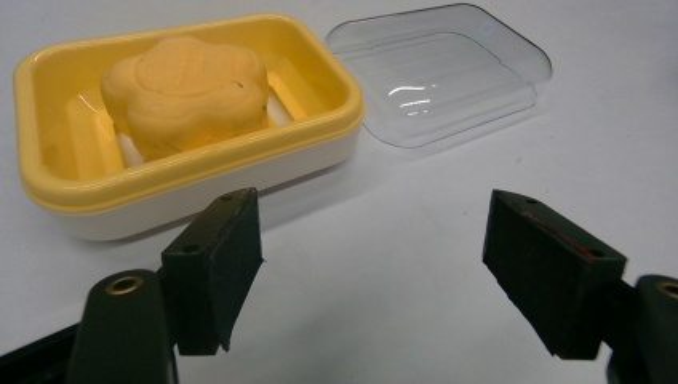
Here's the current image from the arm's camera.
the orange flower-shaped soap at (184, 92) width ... 6.3 centimeters
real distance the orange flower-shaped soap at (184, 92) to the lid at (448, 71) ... 17.7 centimeters
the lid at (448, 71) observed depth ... 23.7 centimeters
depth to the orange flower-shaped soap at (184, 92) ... 12.7 centimeters
